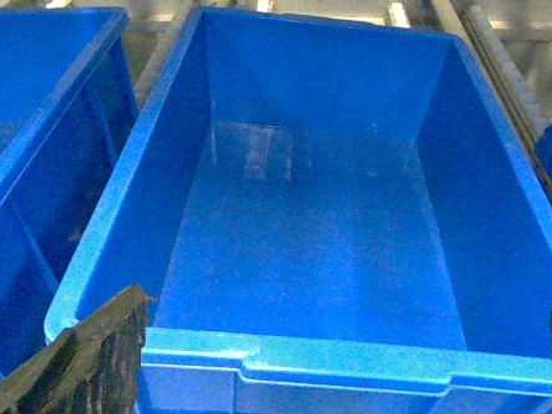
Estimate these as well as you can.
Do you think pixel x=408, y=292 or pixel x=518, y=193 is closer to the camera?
pixel x=518, y=193
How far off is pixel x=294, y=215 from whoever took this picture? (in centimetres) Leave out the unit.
60.6
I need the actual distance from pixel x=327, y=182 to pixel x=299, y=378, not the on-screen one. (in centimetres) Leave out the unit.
40.5
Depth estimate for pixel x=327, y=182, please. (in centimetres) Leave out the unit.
65.7
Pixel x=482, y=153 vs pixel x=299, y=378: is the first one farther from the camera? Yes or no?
Yes
